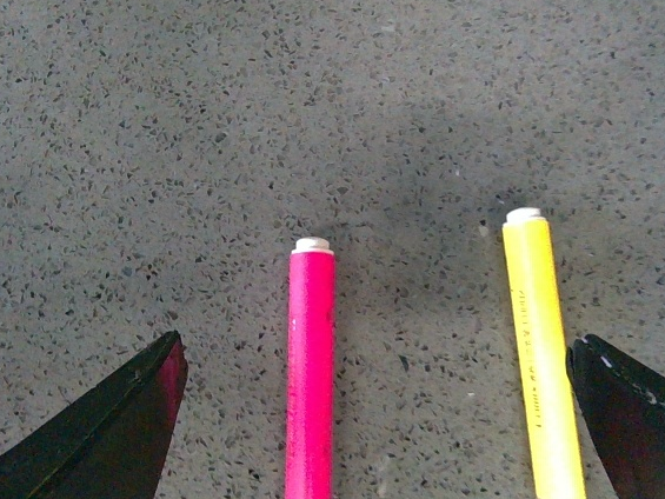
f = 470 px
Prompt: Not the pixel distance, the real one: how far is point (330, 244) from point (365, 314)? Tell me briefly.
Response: Looks like 0.028m.

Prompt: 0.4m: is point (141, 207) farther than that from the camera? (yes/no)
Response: no

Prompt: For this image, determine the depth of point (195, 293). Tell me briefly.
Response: Maybe 0.169m.

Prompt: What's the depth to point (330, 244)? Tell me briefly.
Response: Looks like 0.169m.

